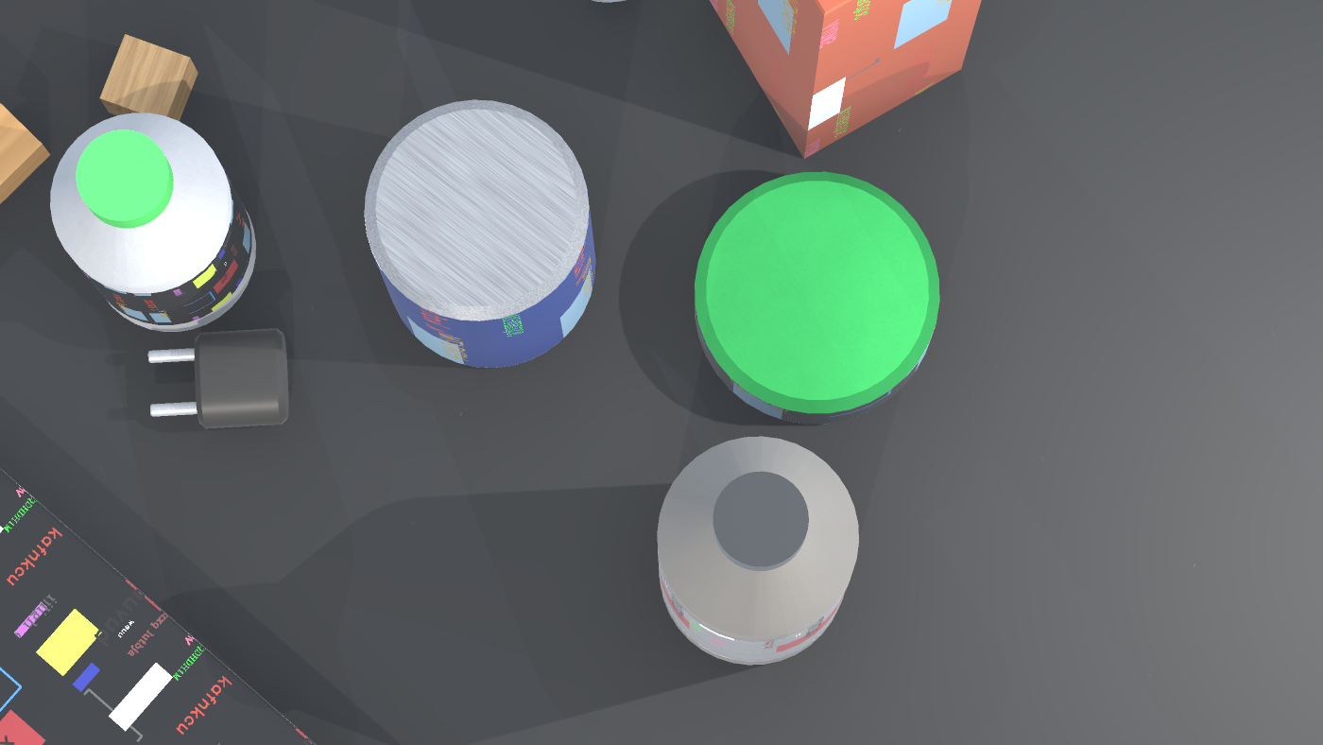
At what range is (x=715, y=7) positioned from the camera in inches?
58.17

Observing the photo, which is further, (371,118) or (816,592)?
(371,118)

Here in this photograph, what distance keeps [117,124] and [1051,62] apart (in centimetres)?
33.7

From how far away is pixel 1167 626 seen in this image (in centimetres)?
145.0

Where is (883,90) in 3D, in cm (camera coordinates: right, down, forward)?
(7.7, -9.7, 143.3)

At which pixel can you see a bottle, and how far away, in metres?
(756, 549), 1.294 metres

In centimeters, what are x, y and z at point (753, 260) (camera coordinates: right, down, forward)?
(3.2, -3.9, 143.5)

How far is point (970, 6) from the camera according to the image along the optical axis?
1.377 m

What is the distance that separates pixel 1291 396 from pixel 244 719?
383 mm

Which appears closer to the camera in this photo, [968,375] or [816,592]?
[816,592]

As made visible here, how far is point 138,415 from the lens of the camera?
1.463 meters

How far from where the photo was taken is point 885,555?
4.771 feet

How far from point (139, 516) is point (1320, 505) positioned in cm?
41.5

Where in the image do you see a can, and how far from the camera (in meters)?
(482, 233), 1.360 meters

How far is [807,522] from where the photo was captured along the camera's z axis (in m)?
1.295

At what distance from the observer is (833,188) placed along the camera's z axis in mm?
1438

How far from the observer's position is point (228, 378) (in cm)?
144.2

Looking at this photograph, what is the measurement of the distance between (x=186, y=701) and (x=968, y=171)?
0.332m
